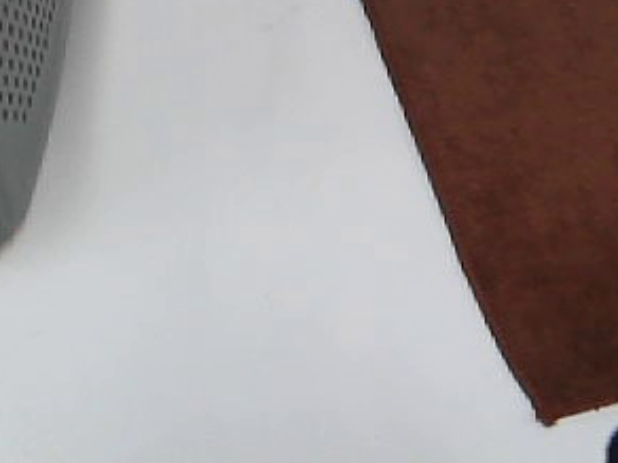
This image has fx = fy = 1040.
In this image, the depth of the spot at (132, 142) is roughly 50 cm.
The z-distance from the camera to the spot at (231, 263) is 45 cm.
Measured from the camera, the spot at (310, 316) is 44 cm away.
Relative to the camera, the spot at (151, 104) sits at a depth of 52 cm.
